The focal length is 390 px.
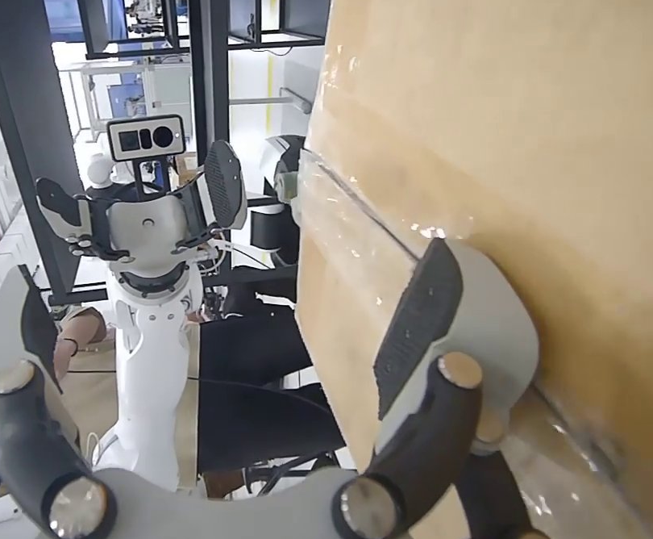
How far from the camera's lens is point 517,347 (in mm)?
87

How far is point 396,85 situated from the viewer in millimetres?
127

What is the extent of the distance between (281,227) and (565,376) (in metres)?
1.318

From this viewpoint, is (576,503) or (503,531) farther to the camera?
(576,503)

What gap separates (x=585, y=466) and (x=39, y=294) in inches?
5.35

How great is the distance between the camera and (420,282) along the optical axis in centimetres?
10.2

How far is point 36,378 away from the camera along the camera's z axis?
0.070 meters

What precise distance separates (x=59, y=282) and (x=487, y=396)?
716mm

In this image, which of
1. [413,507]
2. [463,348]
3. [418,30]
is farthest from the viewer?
[418,30]

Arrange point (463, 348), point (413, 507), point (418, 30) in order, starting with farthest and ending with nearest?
1. point (418, 30)
2. point (463, 348)
3. point (413, 507)

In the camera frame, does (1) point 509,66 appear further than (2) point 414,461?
Yes

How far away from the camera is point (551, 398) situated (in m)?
0.103

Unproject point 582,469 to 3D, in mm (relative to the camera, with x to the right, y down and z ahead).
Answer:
(55, 44, 99)

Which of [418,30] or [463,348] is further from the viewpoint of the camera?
[418,30]

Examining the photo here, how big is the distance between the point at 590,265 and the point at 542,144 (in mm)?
26

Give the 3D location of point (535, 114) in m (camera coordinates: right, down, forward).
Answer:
(0.044, -0.032, 0.090)

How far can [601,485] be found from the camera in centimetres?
9.5

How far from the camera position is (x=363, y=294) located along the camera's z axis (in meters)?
0.171

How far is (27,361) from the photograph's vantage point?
0.071 m

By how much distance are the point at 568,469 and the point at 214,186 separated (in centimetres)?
22.3

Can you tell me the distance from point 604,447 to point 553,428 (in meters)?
0.011

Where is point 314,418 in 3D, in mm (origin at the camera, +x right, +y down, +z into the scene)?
(-34, 317, 854)

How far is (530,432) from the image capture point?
0.108 metres
